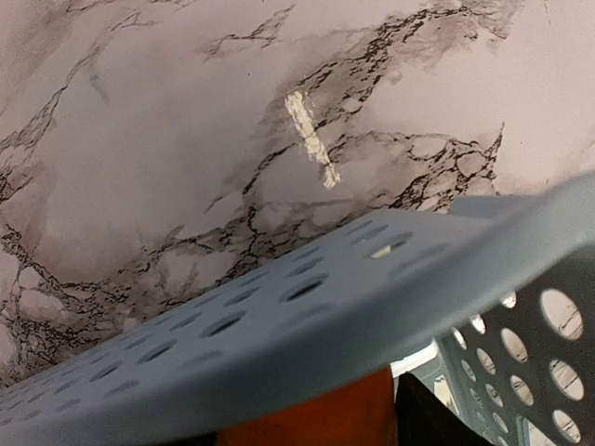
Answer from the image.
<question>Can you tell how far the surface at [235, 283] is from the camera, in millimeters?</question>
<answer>around 96 millimeters</answer>
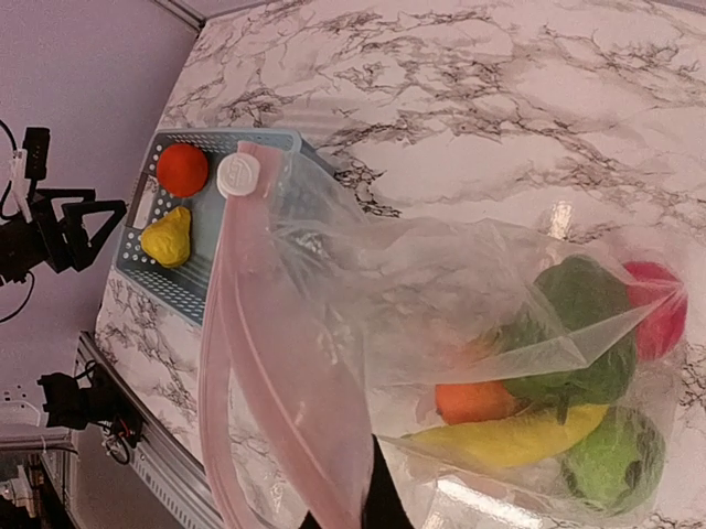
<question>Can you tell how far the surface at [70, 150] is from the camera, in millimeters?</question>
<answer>around 580 millimeters</answer>
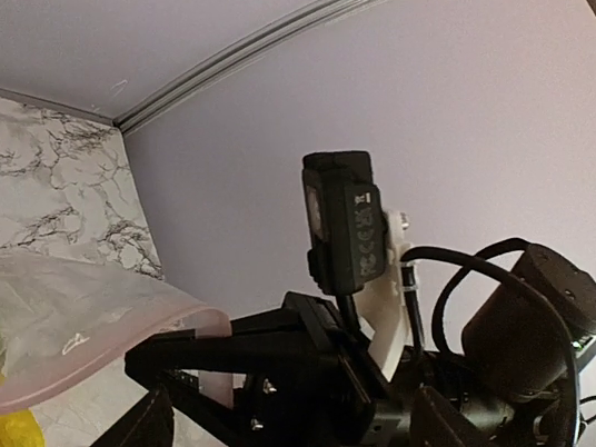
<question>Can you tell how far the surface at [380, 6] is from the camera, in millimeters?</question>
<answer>around 584 millimeters</answer>
